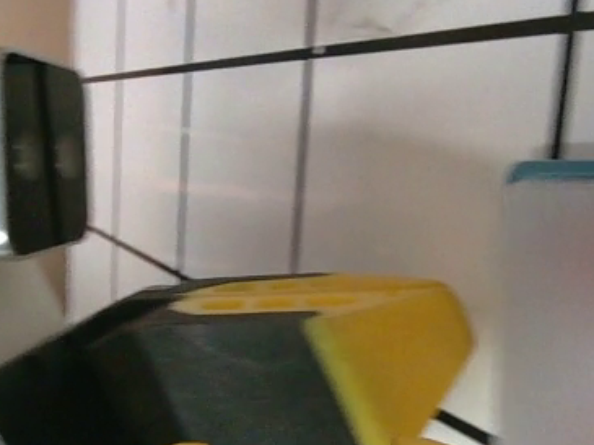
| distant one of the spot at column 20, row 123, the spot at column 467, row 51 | the spot at column 467, row 51 |
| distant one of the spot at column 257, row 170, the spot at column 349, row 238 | the spot at column 257, row 170 |
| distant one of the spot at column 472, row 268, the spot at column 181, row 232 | the spot at column 181, row 232 |
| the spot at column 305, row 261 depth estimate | 226 mm |
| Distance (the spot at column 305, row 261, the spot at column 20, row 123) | 117 mm |
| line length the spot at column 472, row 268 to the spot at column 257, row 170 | 111 mm |
